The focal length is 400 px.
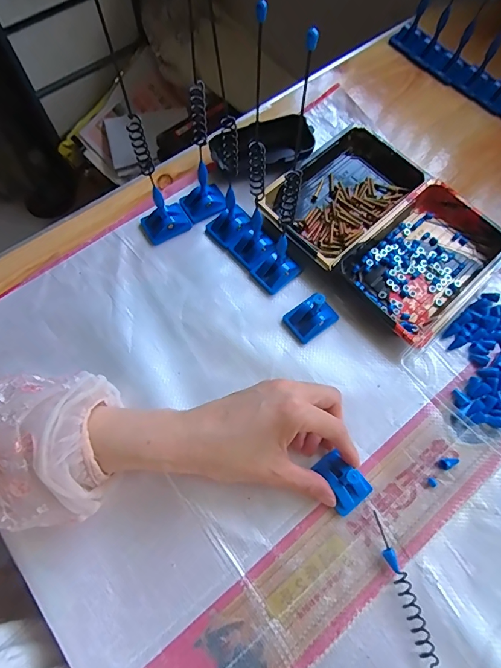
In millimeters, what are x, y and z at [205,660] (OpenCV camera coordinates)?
(-32, 232, 289)

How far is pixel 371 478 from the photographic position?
13.35 inches

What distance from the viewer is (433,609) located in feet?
0.998

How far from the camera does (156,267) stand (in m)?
0.405

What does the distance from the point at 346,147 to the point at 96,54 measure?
86.7 cm

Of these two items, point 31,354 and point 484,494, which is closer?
point 484,494

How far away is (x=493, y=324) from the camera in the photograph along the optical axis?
38.4 centimetres

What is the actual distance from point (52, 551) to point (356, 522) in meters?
0.239

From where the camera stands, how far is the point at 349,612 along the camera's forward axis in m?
0.301

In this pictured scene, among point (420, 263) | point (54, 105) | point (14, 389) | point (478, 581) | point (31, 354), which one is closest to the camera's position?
point (14, 389)

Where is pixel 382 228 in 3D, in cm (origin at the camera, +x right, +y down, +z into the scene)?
(13.2, -10.5, 40.5)

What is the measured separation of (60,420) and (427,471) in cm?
29.0

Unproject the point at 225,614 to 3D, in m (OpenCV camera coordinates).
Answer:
(-0.019, 0.208, 0.300)

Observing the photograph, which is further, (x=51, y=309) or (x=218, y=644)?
(x=51, y=309)

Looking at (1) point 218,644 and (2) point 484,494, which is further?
(2) point 484,494

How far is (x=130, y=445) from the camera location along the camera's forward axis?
29.0 centimetres

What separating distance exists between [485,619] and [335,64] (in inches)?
23.64

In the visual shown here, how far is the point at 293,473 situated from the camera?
0.998ft

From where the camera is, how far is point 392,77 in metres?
0.519

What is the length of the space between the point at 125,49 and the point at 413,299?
1.042 m

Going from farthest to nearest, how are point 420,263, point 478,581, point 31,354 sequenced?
point 420,263 > point 31,354 > point 478,581

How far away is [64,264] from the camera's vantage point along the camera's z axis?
1.314 ft

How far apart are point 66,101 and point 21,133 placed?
8.83 inches
